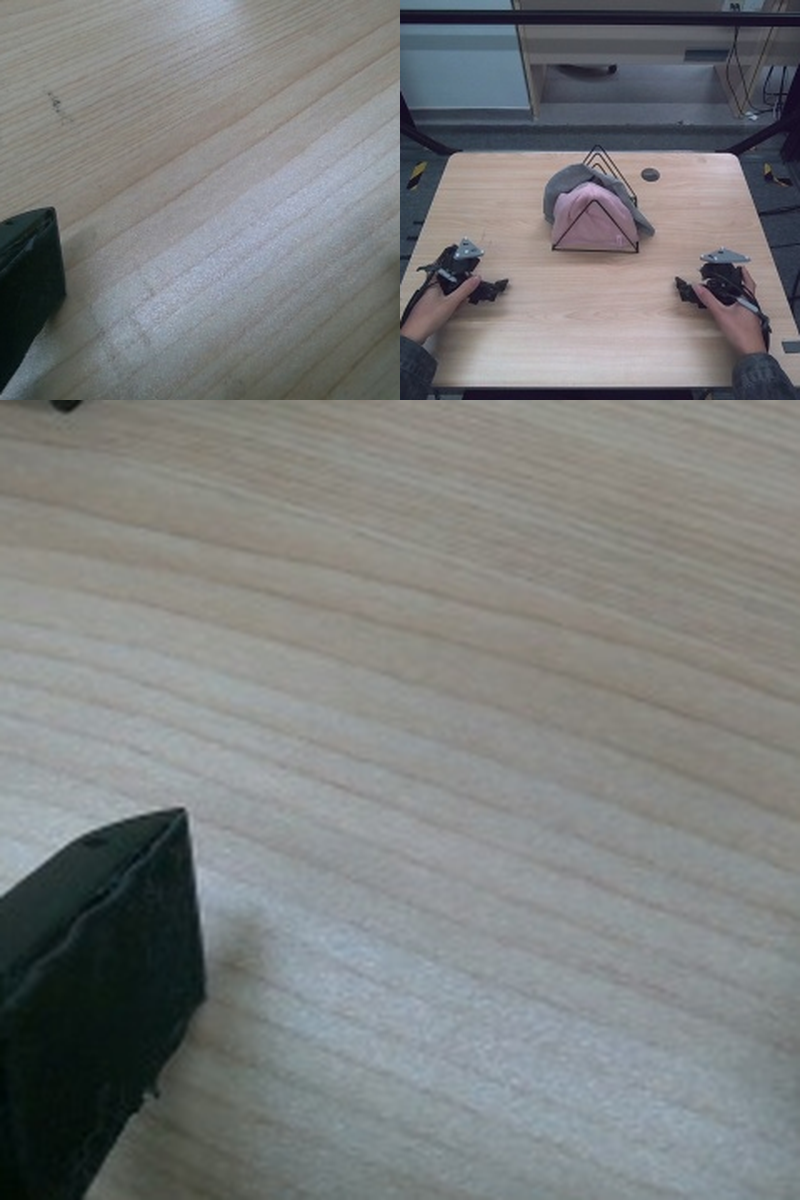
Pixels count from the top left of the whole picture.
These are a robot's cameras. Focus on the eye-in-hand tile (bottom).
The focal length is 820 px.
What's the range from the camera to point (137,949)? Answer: That's 3.1 in.
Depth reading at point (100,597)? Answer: Roughly 5.2 in from the viewpoint.
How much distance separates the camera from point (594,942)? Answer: It's about 3.9 in away.
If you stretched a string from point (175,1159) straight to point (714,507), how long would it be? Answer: I'd say 4.8 in.
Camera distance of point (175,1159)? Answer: Roughly 3.7 in from the viewpoint.
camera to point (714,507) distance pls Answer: It's 5.1 in away.
